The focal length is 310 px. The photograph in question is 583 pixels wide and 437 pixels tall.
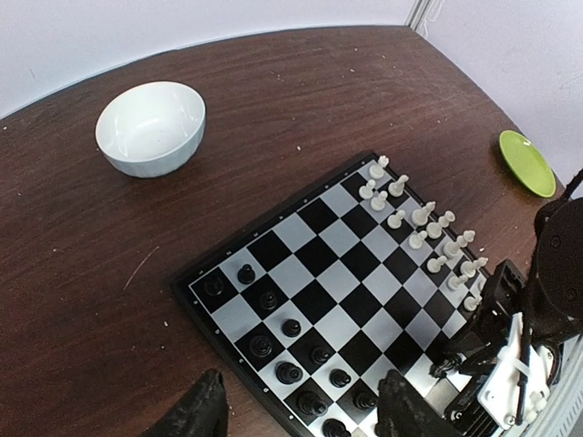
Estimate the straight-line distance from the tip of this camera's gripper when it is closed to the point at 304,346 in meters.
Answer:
0.164

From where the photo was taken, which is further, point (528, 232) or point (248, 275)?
point (528, 232)

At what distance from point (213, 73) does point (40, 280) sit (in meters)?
0.367

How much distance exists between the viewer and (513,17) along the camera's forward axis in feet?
1.523

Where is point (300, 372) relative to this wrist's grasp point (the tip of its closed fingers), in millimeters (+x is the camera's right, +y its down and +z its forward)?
(-1, 68, 144)

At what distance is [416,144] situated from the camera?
42.1 centimetres

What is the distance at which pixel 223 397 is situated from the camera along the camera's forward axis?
0.093 m

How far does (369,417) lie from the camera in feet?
0.752

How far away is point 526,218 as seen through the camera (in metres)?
0.408

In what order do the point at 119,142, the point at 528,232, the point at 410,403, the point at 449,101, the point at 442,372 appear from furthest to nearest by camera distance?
the point at 449,101
the point at 528,232
the point at 119,142
the point at 442,372
the point at 410,403

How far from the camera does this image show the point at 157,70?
402 mm

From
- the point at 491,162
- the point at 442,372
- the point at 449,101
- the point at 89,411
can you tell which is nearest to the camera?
the point at 89,411

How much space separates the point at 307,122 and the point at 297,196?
12.2 cm

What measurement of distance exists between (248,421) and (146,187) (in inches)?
10.20

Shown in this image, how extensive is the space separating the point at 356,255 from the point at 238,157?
0.175m

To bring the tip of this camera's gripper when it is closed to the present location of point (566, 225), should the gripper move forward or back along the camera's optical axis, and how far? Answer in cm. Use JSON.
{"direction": "forward", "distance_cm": 1.9}

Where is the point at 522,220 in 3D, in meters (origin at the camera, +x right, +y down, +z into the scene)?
(0.354, -0.011, 0.402)

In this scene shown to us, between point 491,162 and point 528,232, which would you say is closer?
point 528,232

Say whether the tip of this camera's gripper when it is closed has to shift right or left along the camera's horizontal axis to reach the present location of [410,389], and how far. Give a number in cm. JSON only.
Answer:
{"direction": "right", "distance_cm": 3.0}

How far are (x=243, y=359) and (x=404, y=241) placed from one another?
20.1 centimetres

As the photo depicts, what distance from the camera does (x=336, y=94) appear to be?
43.9 cm

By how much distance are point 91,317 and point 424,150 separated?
467 mm

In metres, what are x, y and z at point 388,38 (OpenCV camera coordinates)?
(0.200, -0.427, 0.586)

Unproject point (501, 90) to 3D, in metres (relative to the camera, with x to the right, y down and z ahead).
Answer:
(0.477, -0.325, 0.572)

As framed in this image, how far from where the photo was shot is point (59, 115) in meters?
0.333

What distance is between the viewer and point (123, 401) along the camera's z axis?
0.688 feet

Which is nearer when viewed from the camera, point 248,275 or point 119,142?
point 248,275
